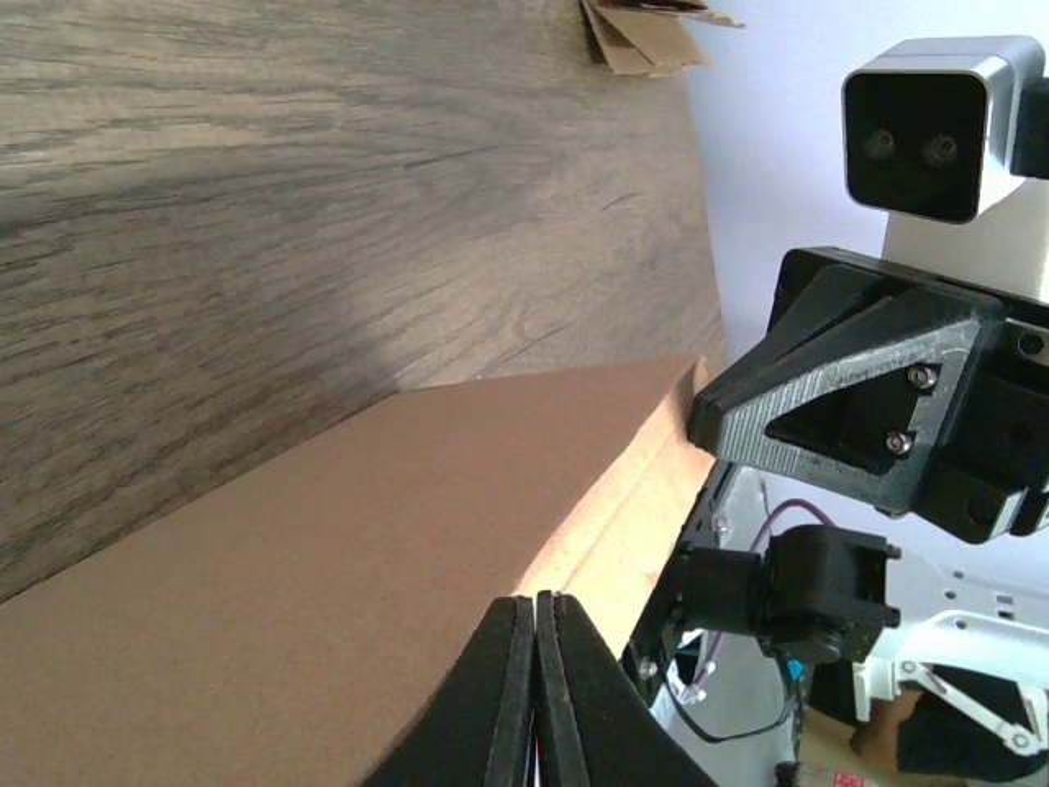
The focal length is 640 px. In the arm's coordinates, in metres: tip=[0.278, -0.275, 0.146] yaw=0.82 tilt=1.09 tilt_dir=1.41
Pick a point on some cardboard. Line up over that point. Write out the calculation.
Cardboard: at (267, 635)
Where the gripper would land: (367, 604)
Gap right in the image ≈ -0.015 m
Gap up in the image ≈ -0.003 m
Image right, in the arm's axes = (cos(yaw), sin(yaw)) = (cos(0.82), sin(0.82)) = (0.682, 0.731)
Image up, in the arm's axes = (-sin(yaw), cos(yaw)) = (-0.731, 0.682)
Move = gap right × image right + gap up × image up = -0.015 × (0.682, 0.731) + (-0.003) × (-0.731, 0.682) = (-0.008, -0.013) m
New position = tip + move = (0.278, -0.275) + (-0.008, -0.013) = (0.270, -0.288) m
Distance to move = √((-0.008)² + (-0.013)²) = 0.015 m
Lined up before moving (within 0.02 m)? 0.015 < 0.02, so yes
